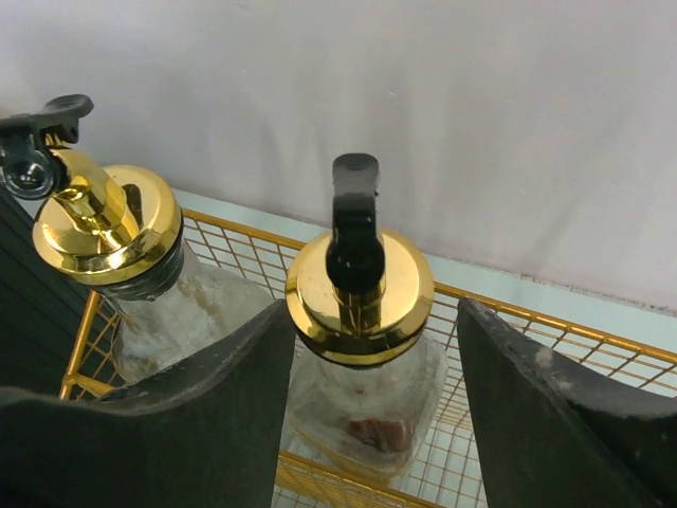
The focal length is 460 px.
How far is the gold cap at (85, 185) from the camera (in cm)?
10.6
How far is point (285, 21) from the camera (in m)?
0.302
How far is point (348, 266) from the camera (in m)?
0.091
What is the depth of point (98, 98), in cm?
42.2
